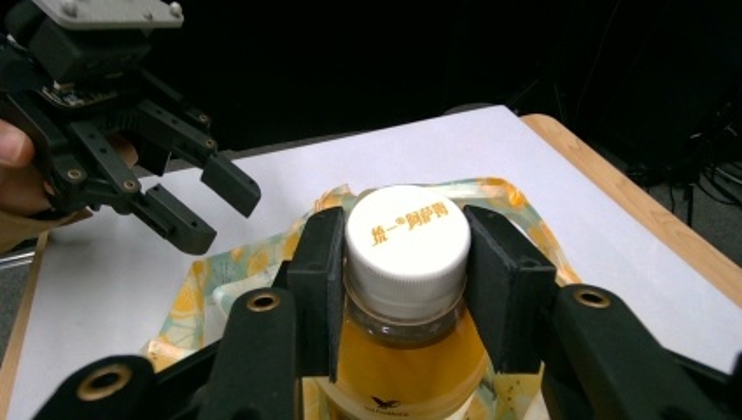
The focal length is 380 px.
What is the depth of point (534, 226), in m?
0.21
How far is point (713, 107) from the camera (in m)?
1.16
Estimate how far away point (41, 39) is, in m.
0.17
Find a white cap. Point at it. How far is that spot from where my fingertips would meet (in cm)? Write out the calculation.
Where the fingertips would meet: at (400, 232), depth ~ 11.2 cm
White cap: at (403, 231), depth ~ 9.2 cm
Ahead = object depth - fingertip depth = 9.2 - 11.2 = -2.0 cm
Right of the fingertips ~ -0.1 cm
Down from the fingertips ~ -0.1 cm
Distance = sqrt(ahead**2 + right**2 + down**2) = sqrt((-2.0)**2 + (-0.1)**2 + (-0.1)**2) = 2.0 cm
